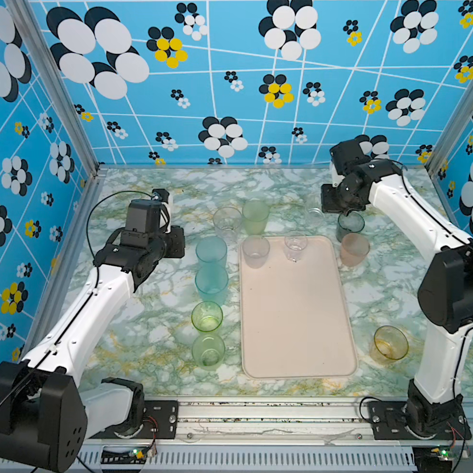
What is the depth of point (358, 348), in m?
0.845
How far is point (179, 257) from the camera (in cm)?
75.6
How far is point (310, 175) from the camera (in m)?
1.224
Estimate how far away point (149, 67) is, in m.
0.994
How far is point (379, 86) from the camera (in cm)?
103.3
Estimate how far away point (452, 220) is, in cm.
114.1
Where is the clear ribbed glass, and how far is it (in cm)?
(294, 243), 99.5 cm
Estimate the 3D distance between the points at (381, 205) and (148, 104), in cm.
75.9
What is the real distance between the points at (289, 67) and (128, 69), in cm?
44.8
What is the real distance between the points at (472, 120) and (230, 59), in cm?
74.1
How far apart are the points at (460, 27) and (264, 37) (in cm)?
49.2
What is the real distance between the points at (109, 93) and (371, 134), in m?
0.838
